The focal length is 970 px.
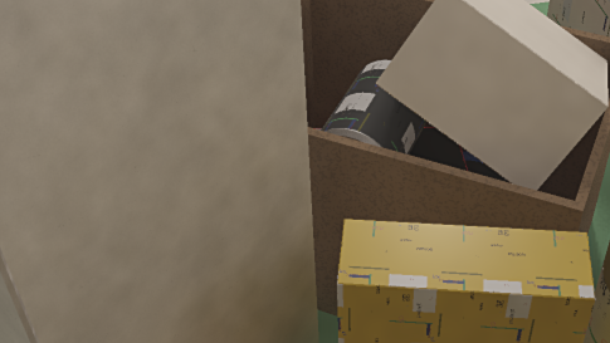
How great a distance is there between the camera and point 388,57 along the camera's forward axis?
898 mm

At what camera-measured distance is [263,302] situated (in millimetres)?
732

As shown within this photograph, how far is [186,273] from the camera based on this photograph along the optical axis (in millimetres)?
633

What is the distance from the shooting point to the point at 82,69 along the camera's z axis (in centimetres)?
47.6

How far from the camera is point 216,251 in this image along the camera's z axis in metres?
0.649

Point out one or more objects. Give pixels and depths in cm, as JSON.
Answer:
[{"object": "box", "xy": [499, 78], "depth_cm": 68.6}]

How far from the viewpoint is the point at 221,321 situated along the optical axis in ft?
2.288

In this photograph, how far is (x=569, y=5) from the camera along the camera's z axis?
40.91 inches
